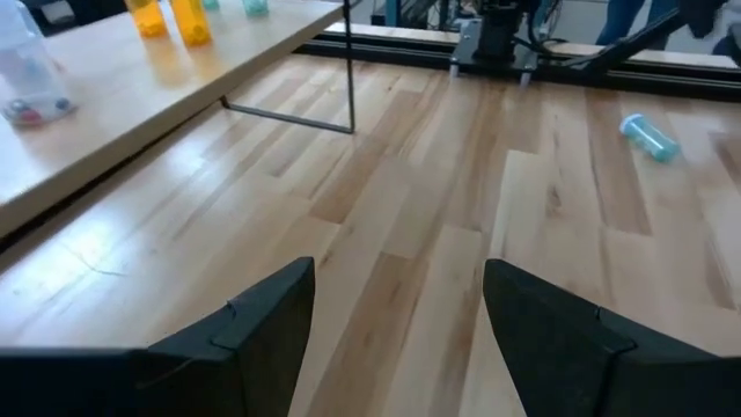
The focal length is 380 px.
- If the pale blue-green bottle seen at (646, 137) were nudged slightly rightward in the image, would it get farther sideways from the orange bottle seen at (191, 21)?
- Yes.
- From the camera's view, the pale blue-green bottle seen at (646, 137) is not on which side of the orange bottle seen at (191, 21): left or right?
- Left.
